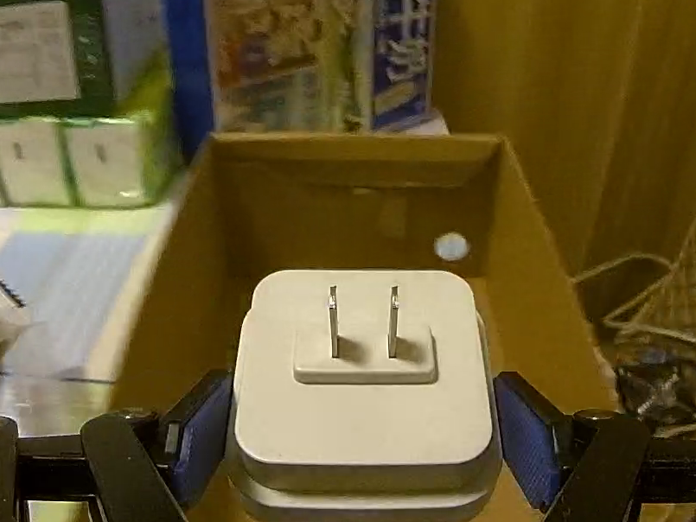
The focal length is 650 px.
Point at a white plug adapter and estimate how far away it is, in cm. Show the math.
Pixel: (362, 421)
Endpoints: (234, 398), (492, 398)
Size in the image = 492 - 234 = 258 px
Actual size ≈ 5.0 cm
Distance from the camera = focal length × actual size / size in the image = 650 × 5.0 / 258 = 12.6 cm
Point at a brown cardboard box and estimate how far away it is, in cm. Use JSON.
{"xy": [271, 202], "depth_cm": 47.6}
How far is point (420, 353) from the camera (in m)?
0.126
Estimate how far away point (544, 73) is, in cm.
78.8
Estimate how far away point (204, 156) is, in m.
0.430
